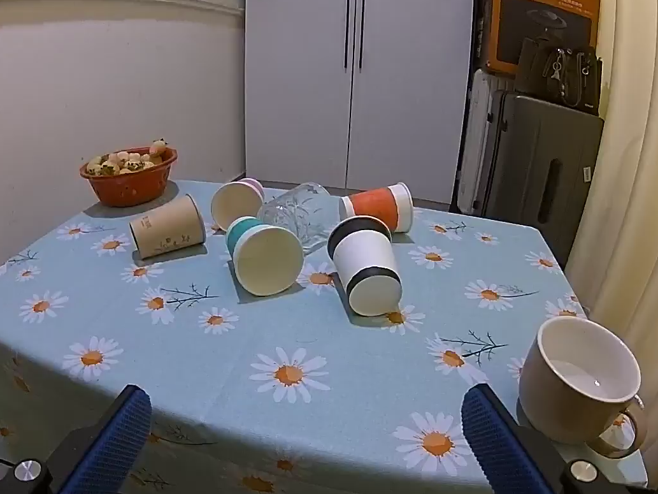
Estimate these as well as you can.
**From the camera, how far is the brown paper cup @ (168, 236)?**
Around 46.6 centimetres

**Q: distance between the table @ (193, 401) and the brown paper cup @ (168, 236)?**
Around 24.6 centimetres

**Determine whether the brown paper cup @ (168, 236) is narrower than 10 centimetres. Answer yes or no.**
Yes

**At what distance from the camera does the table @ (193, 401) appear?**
Around 29.1 centimetres

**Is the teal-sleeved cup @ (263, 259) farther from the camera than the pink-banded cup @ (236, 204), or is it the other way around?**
The pink-banded cup

